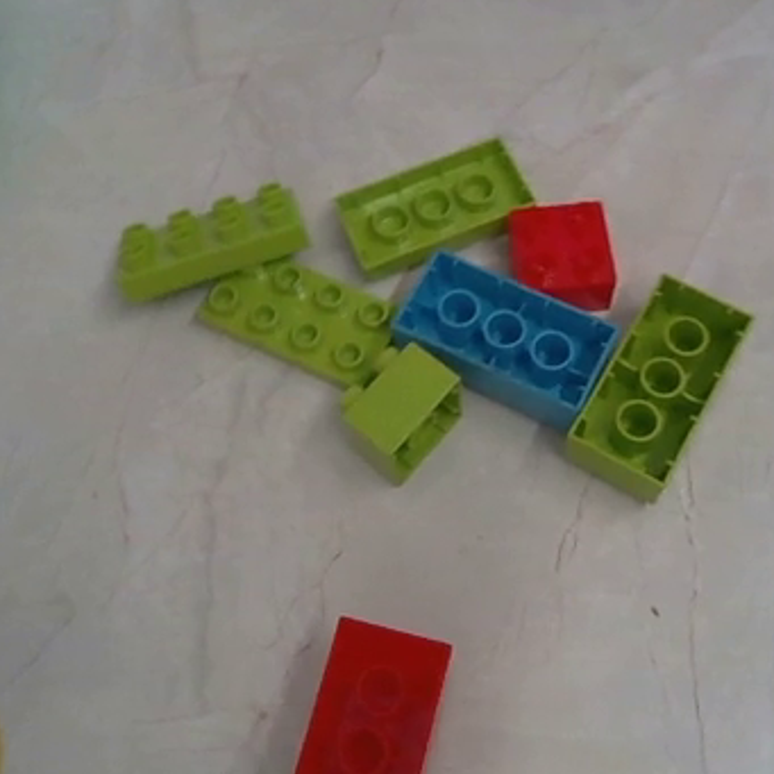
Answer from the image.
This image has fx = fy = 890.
To pan the camera from the lime green brick at pixel <402, 414> toward the studs-up lime brick at pixel <196, 248>, which way should it turn, left or right?
[1] left
[2] right
1
Moving the blue brick at pixel <523, 346> only sideways to close the gap with the lime green brick at pixel <402, 414>, does it go left or right?
[1] right
[2] left
2
Which word wrongly describes where the studs-up lime brick at pixel <196, 248> is relative to the blue brick at pixel <523, 346>, left or right?
[1] left
[2] right
2
If y counts upward from the bottom of the image, does max(y of the lime green brick at pixel <402, 414>, y of the studs-up lime brick at pixel <196, 248>) equal the y of the lime green brick at pixel <402, 414>?
[1] yes
[2] no
2
